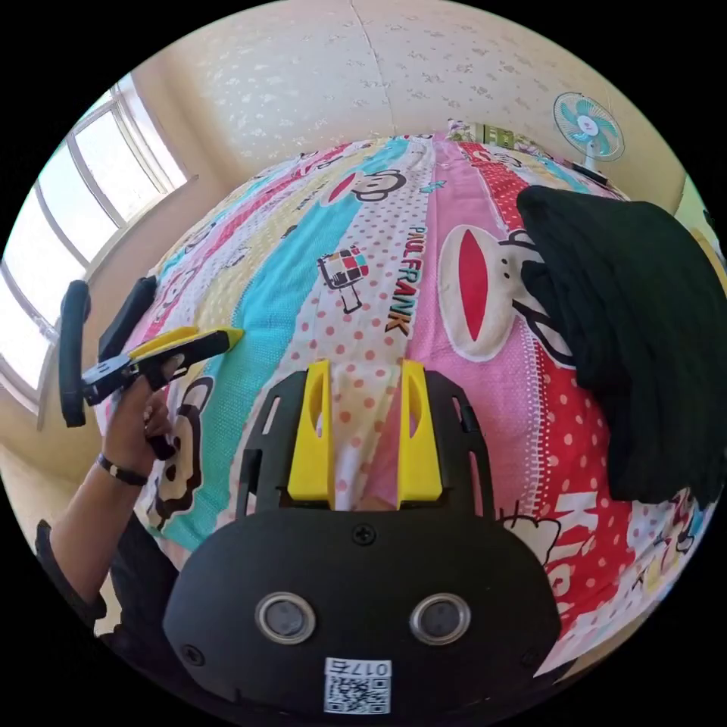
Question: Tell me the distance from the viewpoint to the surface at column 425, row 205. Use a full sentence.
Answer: The distance from the camera to the surface at column 425, row 205 is 33.3 cm.

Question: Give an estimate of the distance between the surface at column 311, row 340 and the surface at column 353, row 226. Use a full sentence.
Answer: A string stretched from the surface at column 311, row 340 to the surface at column 353, row 226 would measure 25.5 cm.

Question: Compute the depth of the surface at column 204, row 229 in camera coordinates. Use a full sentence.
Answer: The z-distance from the camera to the surface at column 204, row 229 is 74.2 cm.

